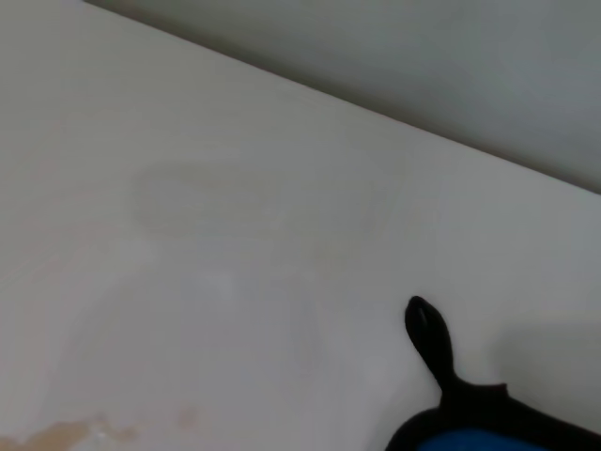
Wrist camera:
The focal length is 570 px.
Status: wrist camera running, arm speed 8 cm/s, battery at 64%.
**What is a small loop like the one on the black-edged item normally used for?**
It is normally used for hanging the item up or holding it.

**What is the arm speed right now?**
8 cm/s

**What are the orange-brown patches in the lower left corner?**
Stains or worn patches

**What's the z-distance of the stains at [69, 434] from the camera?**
Relative to the camera, the stains at [69, 434] sits at a depth of 26.3 cm.

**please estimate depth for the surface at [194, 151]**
The estimated depth of the surface at [194, 151] from the camera is 34.1 cm.

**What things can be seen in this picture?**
A pale surface with some brownish marks, a grey surface behind it, and part of a black and blue object with a small loop.

